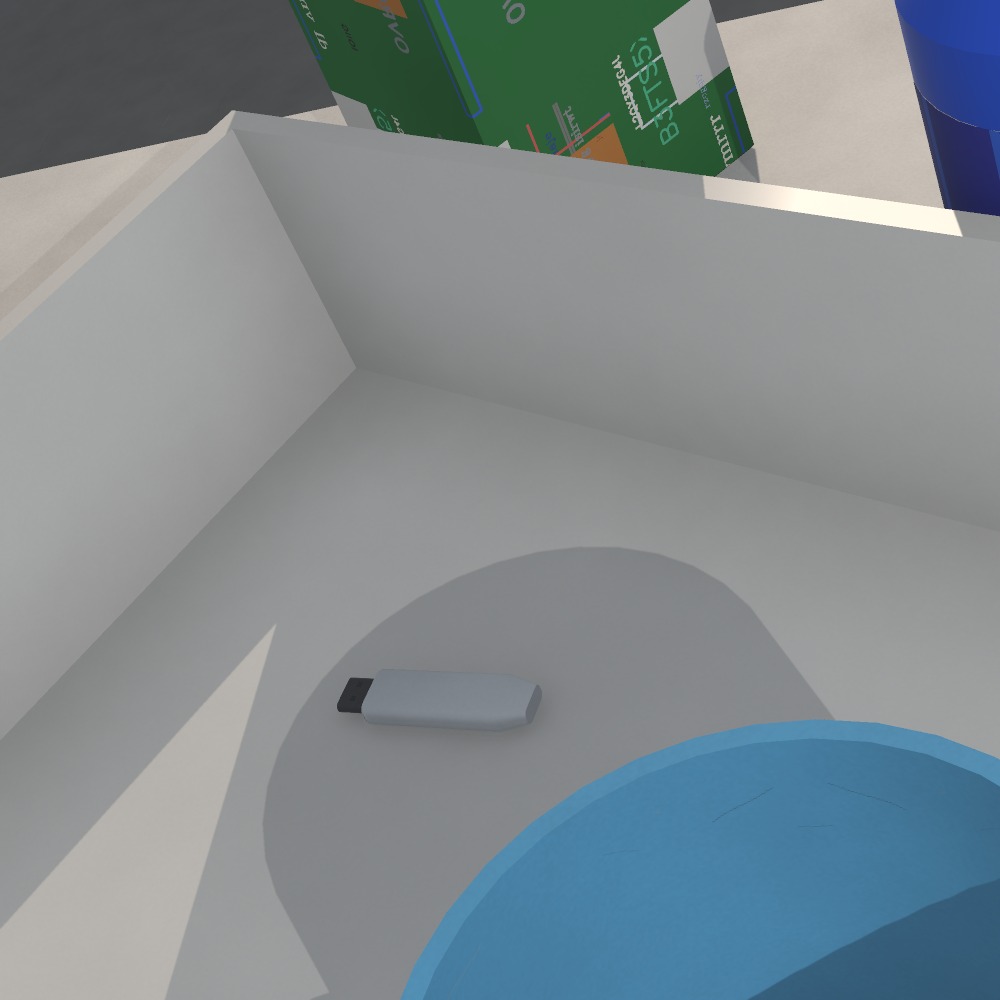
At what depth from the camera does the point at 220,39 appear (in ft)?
8.160

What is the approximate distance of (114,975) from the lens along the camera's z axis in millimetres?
360

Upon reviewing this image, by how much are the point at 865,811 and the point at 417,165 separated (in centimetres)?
19.6

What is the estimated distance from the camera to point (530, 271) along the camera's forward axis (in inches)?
15.65

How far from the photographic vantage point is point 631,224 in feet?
1.198

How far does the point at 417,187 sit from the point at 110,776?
0.453ft

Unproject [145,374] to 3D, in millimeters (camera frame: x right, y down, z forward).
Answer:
(-79, -28, 428)

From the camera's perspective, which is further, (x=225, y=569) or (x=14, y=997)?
(x=225, y=569)

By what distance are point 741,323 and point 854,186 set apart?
0.371 feet

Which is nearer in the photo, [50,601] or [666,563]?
[666,563]

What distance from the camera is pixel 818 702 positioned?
1.142ft

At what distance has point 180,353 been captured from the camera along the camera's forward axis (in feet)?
1.423

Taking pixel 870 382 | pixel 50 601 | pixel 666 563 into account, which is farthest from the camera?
pixel 50 601

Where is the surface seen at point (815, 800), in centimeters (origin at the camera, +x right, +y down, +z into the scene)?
(4.0, 3.8, 24.6)

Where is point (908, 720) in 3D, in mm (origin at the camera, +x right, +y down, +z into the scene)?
(72, 39, 338)

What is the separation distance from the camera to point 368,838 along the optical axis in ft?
1.189

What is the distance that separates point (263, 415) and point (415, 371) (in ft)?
0.123

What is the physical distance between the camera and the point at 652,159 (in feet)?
1.545

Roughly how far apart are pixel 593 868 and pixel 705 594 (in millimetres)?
136

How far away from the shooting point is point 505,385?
1.434 ft

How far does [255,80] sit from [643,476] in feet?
6.722

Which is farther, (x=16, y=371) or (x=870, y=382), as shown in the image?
(x=16, y=371)

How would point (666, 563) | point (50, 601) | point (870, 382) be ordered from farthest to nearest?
point (50, 601) > point (666, 563) > point (870, 382)
